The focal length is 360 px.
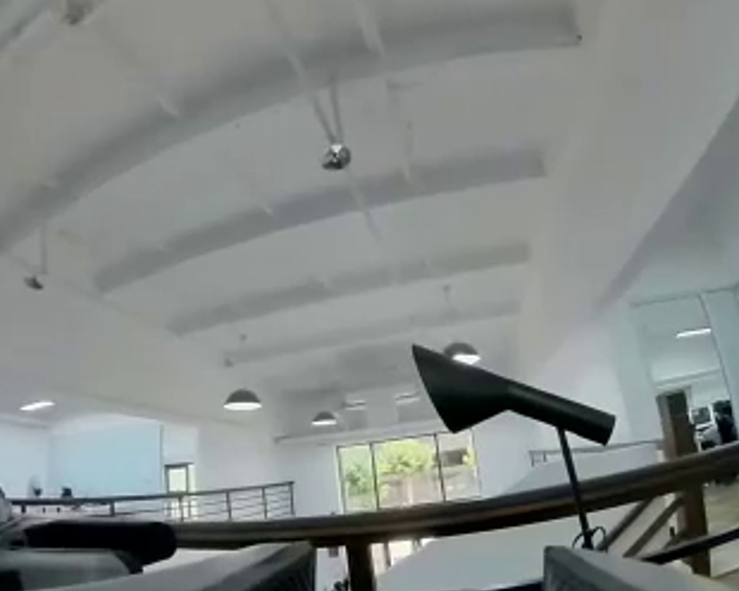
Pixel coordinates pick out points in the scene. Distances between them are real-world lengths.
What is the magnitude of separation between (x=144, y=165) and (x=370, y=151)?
2.15 m

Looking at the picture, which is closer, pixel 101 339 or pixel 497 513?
pixel 497 513

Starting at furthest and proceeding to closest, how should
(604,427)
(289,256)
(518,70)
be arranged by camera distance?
(289,256), (518,70), (604,427)

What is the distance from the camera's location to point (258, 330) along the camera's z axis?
246.14 inches

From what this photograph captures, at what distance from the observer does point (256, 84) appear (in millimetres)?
2784

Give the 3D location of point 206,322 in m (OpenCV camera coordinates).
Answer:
(-2.670, 0.380, 5.800)

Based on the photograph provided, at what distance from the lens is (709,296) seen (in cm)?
316.4

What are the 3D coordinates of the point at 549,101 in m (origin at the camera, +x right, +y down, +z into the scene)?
(1.550, -1.834, 2.958)

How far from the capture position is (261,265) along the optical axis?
5004 mm

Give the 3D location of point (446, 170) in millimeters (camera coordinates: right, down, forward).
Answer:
(802, -1368, 3855)

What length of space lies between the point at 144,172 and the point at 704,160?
14.015 ft

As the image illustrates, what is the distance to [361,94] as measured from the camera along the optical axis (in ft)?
9.62

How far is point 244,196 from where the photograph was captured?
12.969ft

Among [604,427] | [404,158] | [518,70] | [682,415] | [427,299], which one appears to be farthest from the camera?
[427,299]

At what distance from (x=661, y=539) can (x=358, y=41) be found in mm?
4127

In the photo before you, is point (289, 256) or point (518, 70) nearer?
point (518, 70)

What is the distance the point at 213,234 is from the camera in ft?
14.46

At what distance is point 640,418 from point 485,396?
351.3cm

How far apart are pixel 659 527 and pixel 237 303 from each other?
5.96 metres

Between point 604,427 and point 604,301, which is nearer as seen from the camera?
point 604,427

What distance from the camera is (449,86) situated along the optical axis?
9.531ft

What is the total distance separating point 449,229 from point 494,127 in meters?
1.56

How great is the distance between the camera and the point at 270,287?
217.28 inches
